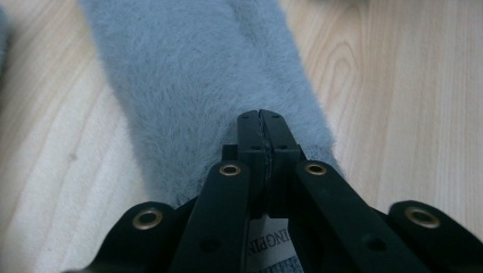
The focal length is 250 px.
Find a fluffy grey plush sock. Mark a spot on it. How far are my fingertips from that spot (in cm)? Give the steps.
Where the fingertips would meet: at (263, 141), depth ≈ 11.2 cm
Fluffy grey plush sock: at (199, 56), depth ≈ 13.0 cm
Ahead = object depth − fingertip depth = 13.0 − 11.2 = 1.8 cm
Right of the fingertips ≈ -3.2 cm
Down from the fingertips ≈ -4.4 cm
Straight-line distance = √(ahead² + right² + down²) = √(1.8² + (-3.2)² + (-4.4)²) = 5.7 cm
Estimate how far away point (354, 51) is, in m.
0.162
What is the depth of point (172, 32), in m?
0.132
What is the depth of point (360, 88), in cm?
15.2
